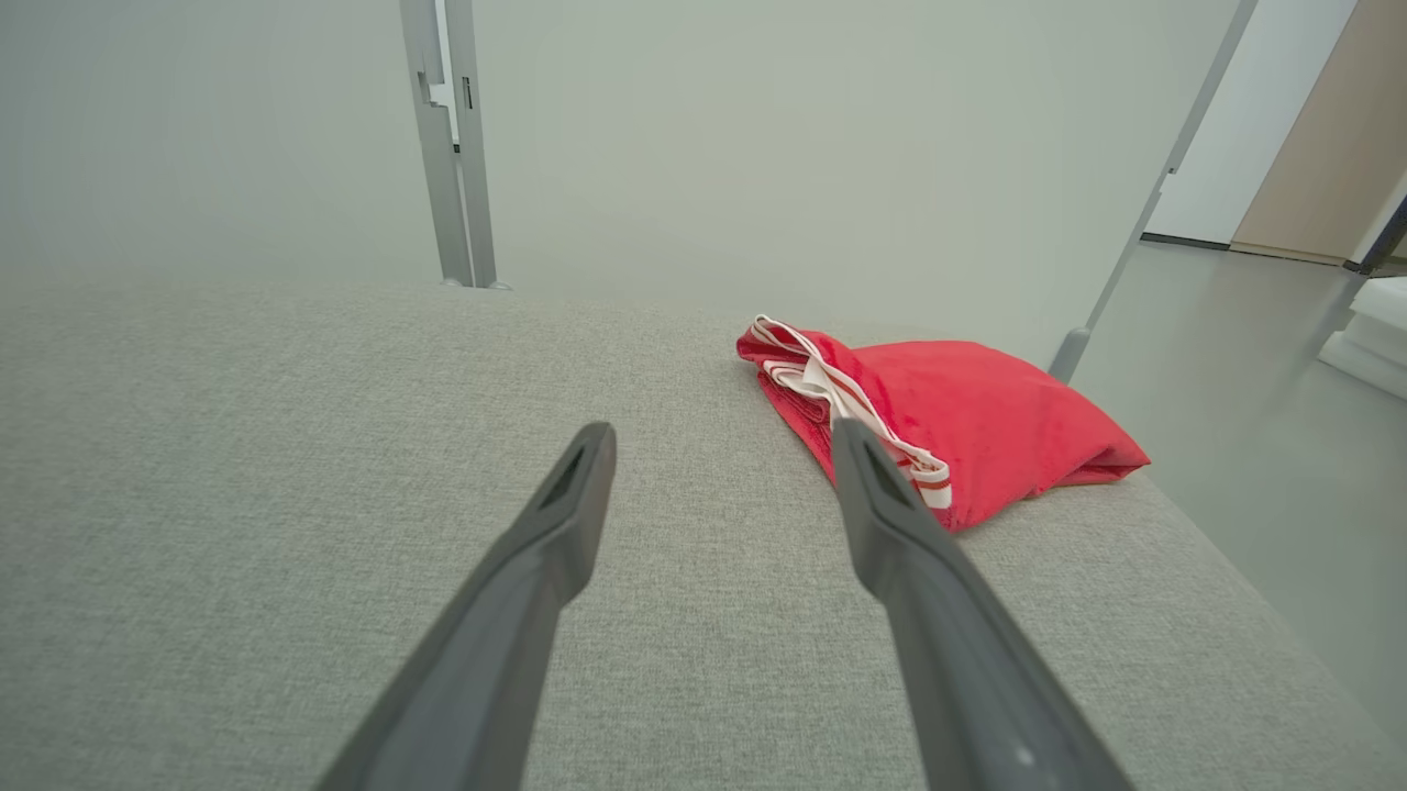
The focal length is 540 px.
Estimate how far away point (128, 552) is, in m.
0.202
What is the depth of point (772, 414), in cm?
32.7
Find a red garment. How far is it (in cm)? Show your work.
Location: (994, 435)
Opposite edges: (737, 341), (1077, 484)
Apparent size = √((1077 − 737)² + (484 − 341)²) = 369 px
Physical size ≈ 22.1 cm
Distance from the camera = focal length × physical size / apparent size = 540 × 22.1 / 369 = 32.3 cm
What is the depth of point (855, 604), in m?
0.224
